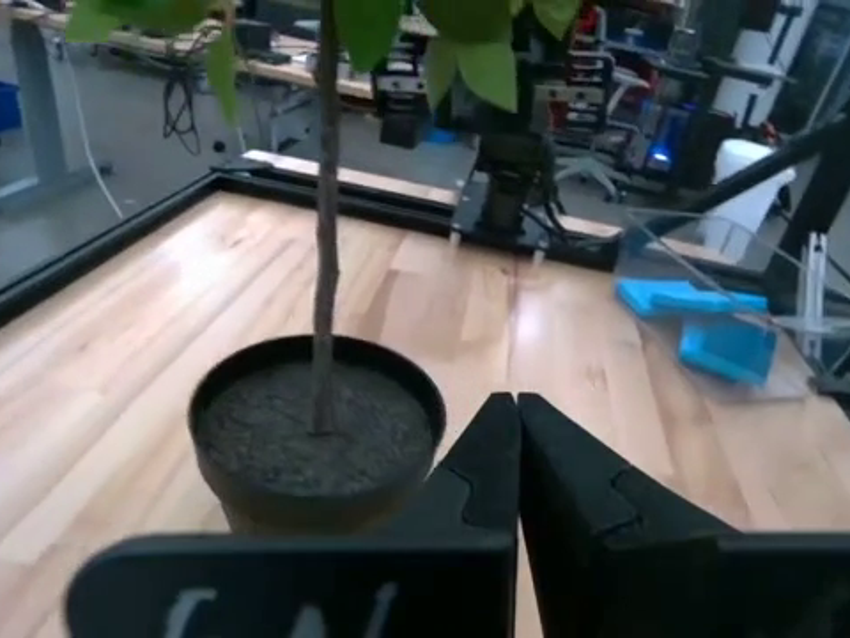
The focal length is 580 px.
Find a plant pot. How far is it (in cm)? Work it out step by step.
Pixel: (298, 481)
Opposite edges: (192, 437), (442, 431)
Size in the image = √((442 - 192)² + (437 - 431)²) = 250 px
Physical size ≈ 11.6 cm
Depth = focal length · physical size / size in the image = 580 · 11.6 / 250 = 26.9 cm
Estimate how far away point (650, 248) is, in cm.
63.8
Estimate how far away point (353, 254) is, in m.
0.648
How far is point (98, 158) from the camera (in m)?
2.897
